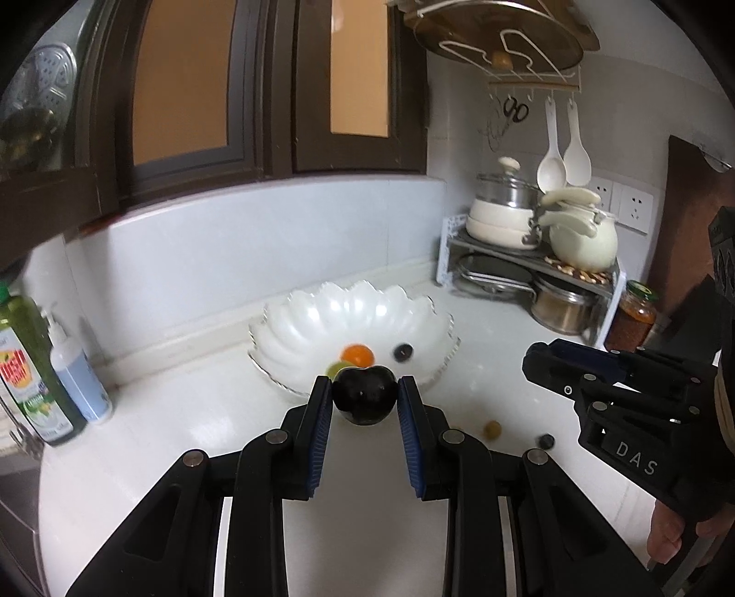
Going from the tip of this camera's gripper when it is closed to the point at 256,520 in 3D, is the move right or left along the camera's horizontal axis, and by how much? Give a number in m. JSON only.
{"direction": "left", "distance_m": 0.022}

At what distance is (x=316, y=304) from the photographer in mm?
477

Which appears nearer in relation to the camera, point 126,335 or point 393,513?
point 393,513

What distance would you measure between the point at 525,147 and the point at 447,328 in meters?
0.46

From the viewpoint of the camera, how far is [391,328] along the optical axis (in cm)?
46.6

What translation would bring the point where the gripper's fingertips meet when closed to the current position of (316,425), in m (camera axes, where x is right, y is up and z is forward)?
(-0.015, -0.001, -0.048)

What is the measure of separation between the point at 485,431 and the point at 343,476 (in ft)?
0.55

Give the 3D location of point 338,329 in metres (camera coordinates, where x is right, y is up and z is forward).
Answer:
(-0.044, -0.029, 0.475)

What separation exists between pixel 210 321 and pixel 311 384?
0.21 metres

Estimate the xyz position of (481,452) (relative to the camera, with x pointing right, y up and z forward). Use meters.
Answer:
(0.031, -0.038, 0.065)

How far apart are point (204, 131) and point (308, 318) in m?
0.42

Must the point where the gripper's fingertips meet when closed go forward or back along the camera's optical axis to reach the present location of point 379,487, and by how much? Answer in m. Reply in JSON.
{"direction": "forward", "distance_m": 0.113}

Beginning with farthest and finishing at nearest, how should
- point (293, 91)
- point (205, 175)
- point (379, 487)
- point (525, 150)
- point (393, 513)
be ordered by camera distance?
1. point (525, 150)
2. point (205, 175)
3. point (293, 91)
4. point (379, 487)
5. point (393, 513)

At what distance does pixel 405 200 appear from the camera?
56.8 cm

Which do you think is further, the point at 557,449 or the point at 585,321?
the point at 585,321

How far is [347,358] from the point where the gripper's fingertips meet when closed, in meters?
0.24

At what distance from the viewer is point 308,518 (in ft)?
0.69

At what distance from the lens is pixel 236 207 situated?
37.5 centimetres

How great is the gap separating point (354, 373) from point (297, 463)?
2.07 inches

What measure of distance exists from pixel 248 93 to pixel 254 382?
0.54 m

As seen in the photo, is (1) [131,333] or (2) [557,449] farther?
(1) [131,333]

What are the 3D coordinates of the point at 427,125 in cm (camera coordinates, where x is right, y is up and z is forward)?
(15.8, 46.4, 58.1)

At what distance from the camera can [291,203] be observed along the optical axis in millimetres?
428

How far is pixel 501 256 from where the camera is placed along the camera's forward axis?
50.5cm

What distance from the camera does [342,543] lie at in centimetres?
18.8

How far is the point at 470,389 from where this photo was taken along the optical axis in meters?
0.36

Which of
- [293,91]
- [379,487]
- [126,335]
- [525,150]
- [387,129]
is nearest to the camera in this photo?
[379,487]
